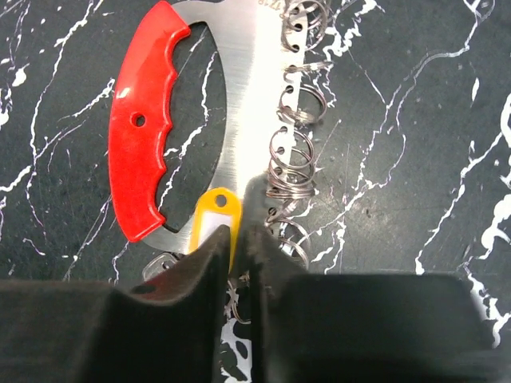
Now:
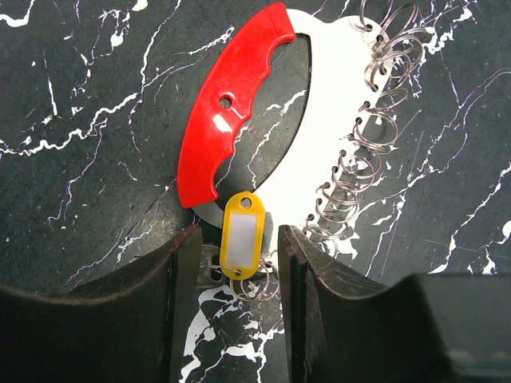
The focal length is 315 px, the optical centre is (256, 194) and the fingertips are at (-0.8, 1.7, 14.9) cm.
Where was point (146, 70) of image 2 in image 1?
[35, 141]
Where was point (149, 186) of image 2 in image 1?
[58, 258]
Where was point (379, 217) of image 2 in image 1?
[318, 251]
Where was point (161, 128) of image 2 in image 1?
[59, 196]
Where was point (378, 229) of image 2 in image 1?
[320, 265]
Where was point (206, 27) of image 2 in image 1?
[86, 85]
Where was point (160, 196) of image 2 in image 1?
[70, 267]
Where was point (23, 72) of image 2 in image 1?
out of view
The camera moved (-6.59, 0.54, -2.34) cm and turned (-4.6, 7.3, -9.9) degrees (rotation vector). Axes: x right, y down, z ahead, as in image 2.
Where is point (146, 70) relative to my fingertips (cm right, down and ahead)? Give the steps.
Match in image 1: (35, 141)
Lens distortion: small
Corrected for the turn = (35, 141) rotated by (4.6, -7.3, 9.9) degrees = (-20, 61)
Shift in x = -20 − 146 = -166 px
Pixels from centre = -20 − 256 = -276 px
Depth = (focal length × move right − pixels from centre × move ahead) ÷ shift = (315 × (-6.59) − (-276) × (-2.34)) ÷ (-166) = (-2075.85 − 645.84) ÷ (-166) = -2721.69 ÷ (-166) = 16.4 cm
Right of the camera = (x − centre x) × depth ÷ focal length = (146 − 256) × 16.4 ÷ 315 = -5.7 cm
Down from the camera = (y − centre y) × depth ÷ focal length = (70 − 194) × 16.4 ÷ 315 = -6.5 cm
From the fingertips = (right, down, depth) − fingertips = (-5.7, -6.5, 16.4) − (-0.8, 1.7, 14.9) = (-4.9, -8.2, 1.5) cm
Would the fingertips close on that exact spot? no
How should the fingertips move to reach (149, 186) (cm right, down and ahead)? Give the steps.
Match in image 1: (58, 258)
Lens distortion: small
Corrected for the turn = (58, 258) rotated by (4.6, -7.3, 9.9) degrees = (-8, 196)
Shift in x = -8 − 149 = -157 px
Pixels from centre = -8 − 256 = -264 px
Depth = (focal length × move right − pixels from centre × move ahead) ÷ shift = (315 × (-6.59) − (-264) × (-2.34)) ÷ (-157) = (-2075.85 − 617.76) ÷ (-157) = -2693.61 ÷ (-157) = 17.2 cm
Right of the camera = (x − centre x) × depth ÷ focal length = (149 − 256) × 17.2 ÷ 315 = -5.8 cm
Down from the camera = (y − centre y) × depth ÷ focal length = (186 − 194) × 17.2 ÷ 315 = -0.4 cm
From the fingertips = (right, down, depth) − fingertips = (-5.8, -0.4, 17.2) − (-0.8, 1.7, 14.9) = (-5.0, -2.1, 2.3) cm
Would the fingertips close on that exact spot? no
